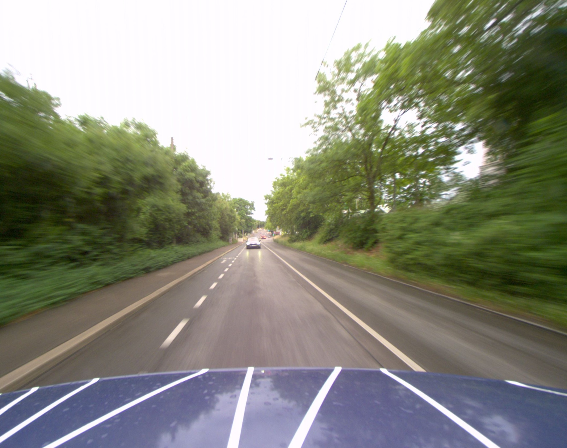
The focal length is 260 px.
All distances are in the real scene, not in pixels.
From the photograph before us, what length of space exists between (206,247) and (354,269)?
520 inches

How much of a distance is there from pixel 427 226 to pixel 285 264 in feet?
25.0

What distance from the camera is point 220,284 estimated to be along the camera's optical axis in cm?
880

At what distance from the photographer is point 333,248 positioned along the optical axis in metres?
22.2

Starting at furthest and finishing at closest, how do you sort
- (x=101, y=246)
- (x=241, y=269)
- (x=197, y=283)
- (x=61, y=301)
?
(x=241, y=269)
(x=197, y=283)
(x=101, y=246)
(x=61, y=301)

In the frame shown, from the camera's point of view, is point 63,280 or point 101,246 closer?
point 63,280

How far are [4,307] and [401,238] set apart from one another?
1168 centimetres

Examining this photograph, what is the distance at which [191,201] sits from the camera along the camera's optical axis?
17176 millimetres

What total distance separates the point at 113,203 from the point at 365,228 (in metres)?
14.4

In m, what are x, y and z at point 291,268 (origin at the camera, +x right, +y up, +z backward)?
(0.30, -2.19, -12.73)

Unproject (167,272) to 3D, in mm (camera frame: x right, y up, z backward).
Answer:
(-5080, -2102, -10494)

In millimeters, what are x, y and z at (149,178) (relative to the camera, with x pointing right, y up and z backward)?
(-4298, 1461, -7792)

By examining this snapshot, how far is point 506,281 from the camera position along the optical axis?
6982mm

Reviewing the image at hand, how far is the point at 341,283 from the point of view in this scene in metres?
9.11

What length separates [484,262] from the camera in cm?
661

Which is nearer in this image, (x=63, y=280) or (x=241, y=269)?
(x=63, y=280)

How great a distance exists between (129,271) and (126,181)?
2.94 m

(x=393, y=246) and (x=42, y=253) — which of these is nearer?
(x=42, y=253)

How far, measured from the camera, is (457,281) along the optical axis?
7.67 m

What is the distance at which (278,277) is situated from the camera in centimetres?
1002

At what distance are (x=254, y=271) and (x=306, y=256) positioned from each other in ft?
31.1

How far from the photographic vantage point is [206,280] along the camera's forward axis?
960 cm

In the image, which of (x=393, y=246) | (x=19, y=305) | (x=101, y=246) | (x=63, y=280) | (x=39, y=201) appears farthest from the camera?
(x=393, y=246)
